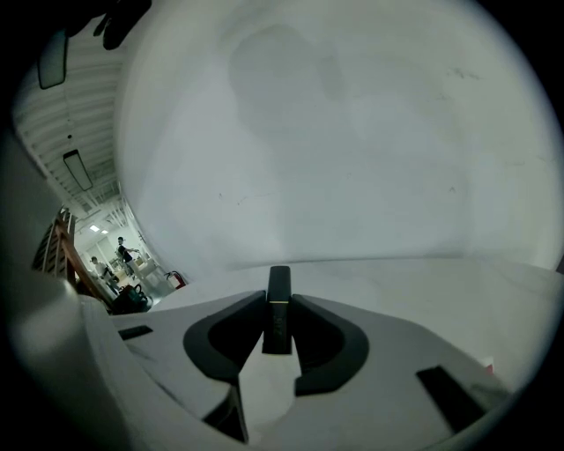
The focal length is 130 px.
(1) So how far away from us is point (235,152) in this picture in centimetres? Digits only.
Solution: 25.8
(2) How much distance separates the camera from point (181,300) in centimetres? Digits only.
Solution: 31.4
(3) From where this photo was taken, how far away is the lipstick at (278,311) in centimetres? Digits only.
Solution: 9.6
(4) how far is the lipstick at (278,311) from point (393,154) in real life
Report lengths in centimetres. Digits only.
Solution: 24.4
